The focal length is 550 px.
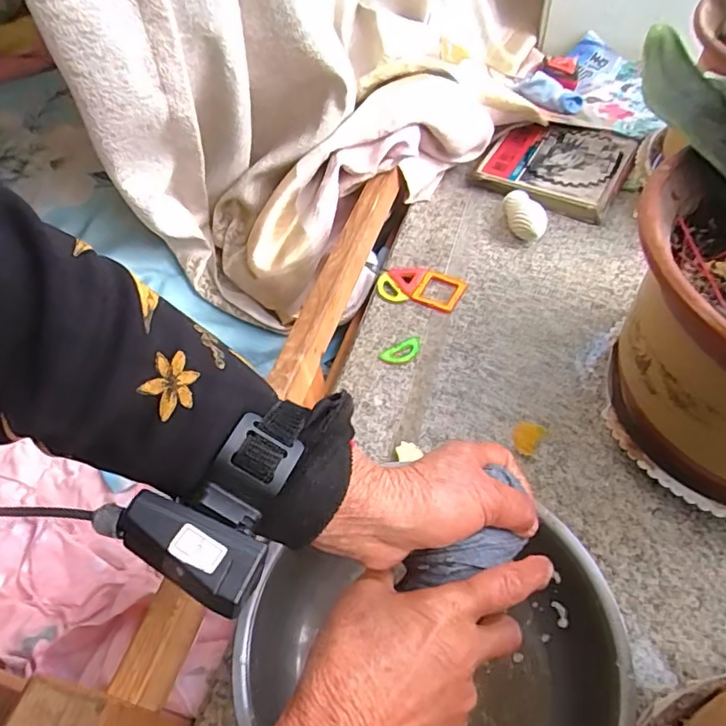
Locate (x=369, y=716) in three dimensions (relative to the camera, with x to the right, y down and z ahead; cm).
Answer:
(0.3, 16.6, 25.8)

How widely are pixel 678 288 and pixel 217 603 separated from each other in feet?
1.145

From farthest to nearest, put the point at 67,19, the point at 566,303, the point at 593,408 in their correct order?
the point at 566,303 > the point at 593,408 > the point at 67,19

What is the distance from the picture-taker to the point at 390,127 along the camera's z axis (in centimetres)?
66.2

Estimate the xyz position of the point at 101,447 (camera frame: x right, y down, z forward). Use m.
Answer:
(-0.127, 0.041, 0.266)

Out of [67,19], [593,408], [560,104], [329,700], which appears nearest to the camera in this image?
[329,700]

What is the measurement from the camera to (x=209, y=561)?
0.838ft

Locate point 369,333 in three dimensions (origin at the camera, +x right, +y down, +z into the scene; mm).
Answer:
(8, -36, 672)

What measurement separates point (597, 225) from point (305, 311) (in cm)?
45.9

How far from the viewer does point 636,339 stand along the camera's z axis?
495 millimetres

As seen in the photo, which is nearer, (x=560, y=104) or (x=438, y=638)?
(x=438, y=638)

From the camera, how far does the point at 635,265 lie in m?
0.719

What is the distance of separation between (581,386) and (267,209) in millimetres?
419

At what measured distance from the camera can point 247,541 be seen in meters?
0.262

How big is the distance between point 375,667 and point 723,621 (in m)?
0.364

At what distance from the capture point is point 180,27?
1.585 feet

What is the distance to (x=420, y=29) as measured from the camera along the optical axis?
877mm

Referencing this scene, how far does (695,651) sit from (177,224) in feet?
2.336

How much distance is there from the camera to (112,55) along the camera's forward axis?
18.57 inches

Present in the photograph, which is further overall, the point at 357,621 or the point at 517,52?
the point at 517,52

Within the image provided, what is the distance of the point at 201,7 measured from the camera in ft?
1.550

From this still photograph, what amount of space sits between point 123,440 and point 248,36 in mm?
452

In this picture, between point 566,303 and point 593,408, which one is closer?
point 593,408
